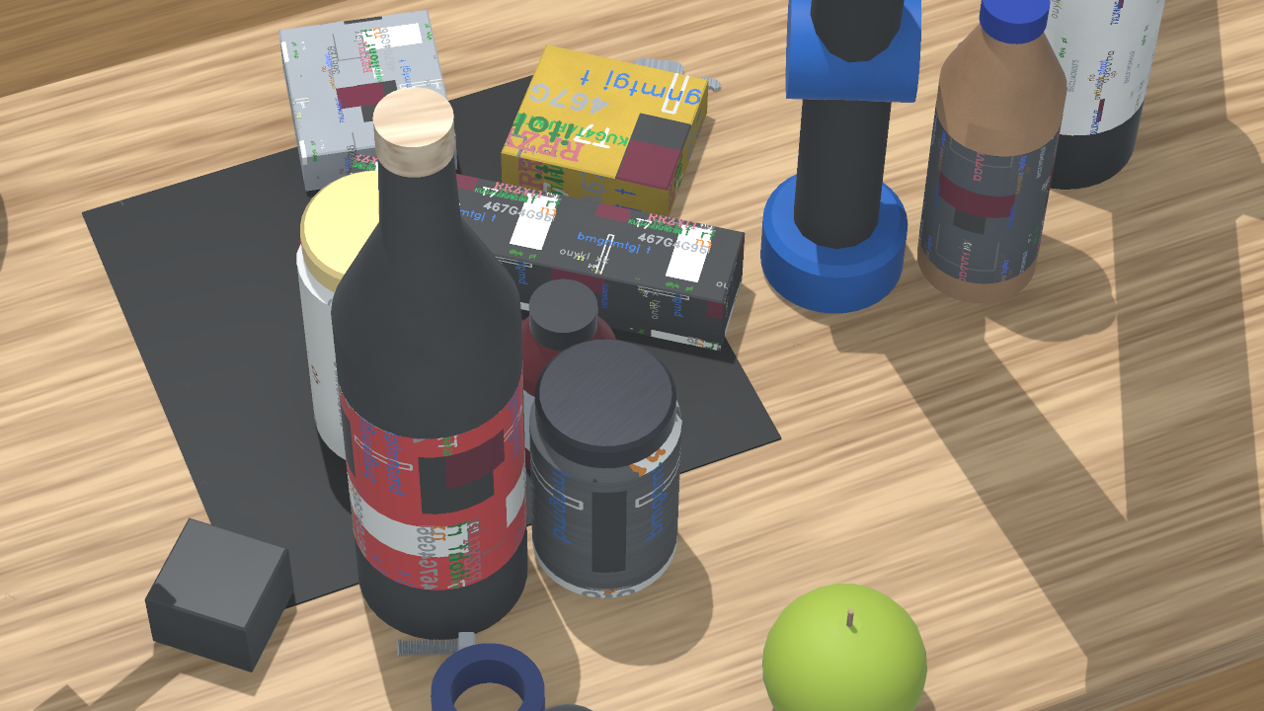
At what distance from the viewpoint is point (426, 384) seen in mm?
1242

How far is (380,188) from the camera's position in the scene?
47.13 inches

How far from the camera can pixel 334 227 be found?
4.435ft

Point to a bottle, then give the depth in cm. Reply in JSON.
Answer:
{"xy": [992, 155], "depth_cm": 142.6}

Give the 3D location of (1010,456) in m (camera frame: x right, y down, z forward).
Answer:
(0.174, 0.047, 1.455)

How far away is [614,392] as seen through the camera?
1331mm

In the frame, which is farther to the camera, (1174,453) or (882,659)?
(1174,453)

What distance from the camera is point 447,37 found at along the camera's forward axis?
161.2 centimetres

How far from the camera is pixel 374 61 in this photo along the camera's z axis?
156.4cm

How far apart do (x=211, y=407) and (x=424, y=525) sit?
18.8cm

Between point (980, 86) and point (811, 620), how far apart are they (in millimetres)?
257

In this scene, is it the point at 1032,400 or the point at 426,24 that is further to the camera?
the point at 426,24

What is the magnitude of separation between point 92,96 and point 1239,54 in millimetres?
581

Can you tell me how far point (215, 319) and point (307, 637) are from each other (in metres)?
0.185

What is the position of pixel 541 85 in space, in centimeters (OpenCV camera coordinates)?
(-4.4, -13.3, 155.6)

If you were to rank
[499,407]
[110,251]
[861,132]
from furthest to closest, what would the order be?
[110,251] > [861,132] > [499,407]

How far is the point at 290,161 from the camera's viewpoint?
1.558m

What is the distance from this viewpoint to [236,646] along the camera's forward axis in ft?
4.473
